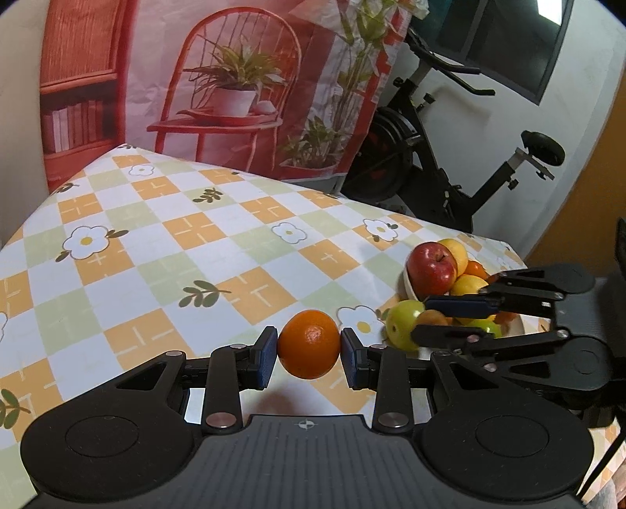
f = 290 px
### What's the camera-distance offset of the point at (215, 208) beyond the point at (214, 342)?
approximately 5.2 inches

### What is the depth value of the point at (435, 376)?
approximately 3.4 inches

### How far off is the point at (179, 271) from whoever took this picture?
approximately 10.0 inches

### Calculate the distance from the point at (179, 271) to the point at (214, 342).
approximately 3.2 inches

### which one closer to camera, the point at (187, 244) or the point at (318, 60)?
the point at (187, 244)

